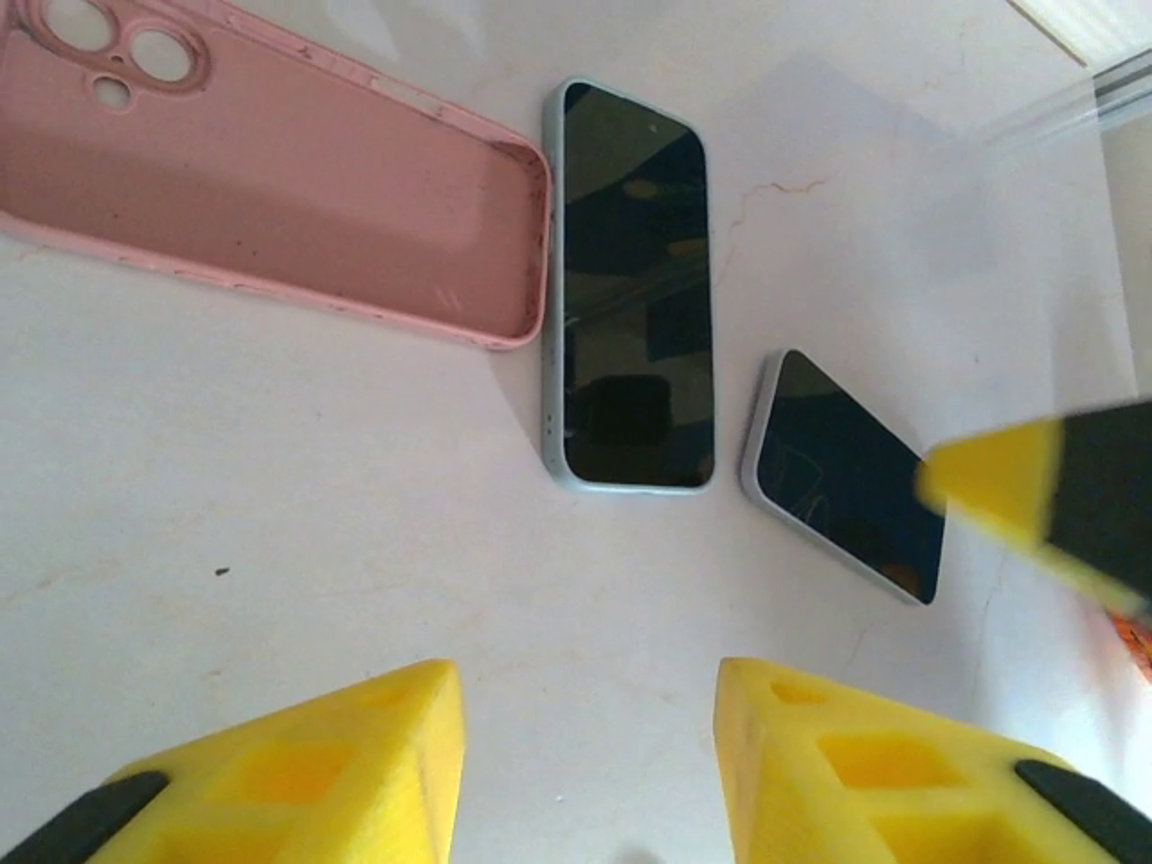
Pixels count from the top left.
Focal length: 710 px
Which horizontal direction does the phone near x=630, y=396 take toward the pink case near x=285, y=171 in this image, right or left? left
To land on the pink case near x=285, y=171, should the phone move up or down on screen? up
